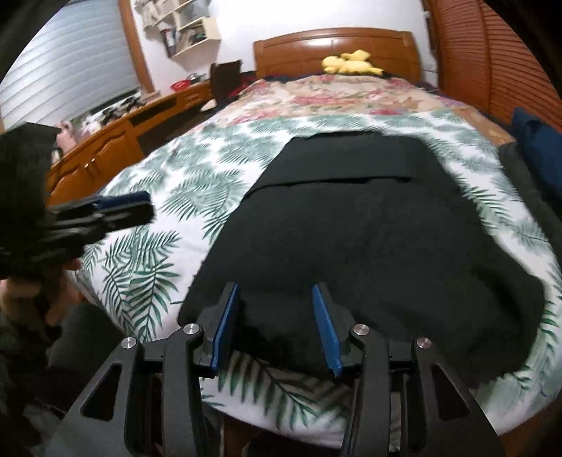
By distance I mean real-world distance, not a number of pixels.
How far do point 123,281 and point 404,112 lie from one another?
85.4cm

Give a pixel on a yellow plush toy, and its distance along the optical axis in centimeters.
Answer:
(351,62), 121.3 centimeters

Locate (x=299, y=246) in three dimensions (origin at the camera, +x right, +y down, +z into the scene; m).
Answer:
(0.016, 0.009, 0.143)

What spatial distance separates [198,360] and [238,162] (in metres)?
0.44

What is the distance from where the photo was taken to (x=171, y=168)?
0.52 m

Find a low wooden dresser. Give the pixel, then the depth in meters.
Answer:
[106,150], 0.925 meters

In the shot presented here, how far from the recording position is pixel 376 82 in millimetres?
1115

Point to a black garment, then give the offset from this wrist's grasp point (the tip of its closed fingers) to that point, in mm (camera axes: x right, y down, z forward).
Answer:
(368, 238), offset (59, -33, 1)

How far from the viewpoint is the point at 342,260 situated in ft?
0.42

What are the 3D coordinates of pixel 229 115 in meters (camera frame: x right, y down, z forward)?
(-0.236, -0.608, 0.982)

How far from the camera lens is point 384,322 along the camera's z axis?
9.6 cm

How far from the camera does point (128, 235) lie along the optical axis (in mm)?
300

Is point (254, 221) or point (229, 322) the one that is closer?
point (229, 322)

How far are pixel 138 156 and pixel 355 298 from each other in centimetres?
152.8

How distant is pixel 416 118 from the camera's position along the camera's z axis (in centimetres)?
48.4

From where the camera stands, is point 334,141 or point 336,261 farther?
point 334,141

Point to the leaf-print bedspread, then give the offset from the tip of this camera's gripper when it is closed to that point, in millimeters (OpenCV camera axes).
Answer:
(169,182), offset (-246, -154, 316)

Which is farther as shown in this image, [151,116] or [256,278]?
[151,116]

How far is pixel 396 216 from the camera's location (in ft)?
0.44

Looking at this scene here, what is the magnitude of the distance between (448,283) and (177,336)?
14.0cm

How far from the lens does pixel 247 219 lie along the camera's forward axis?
0.18 m
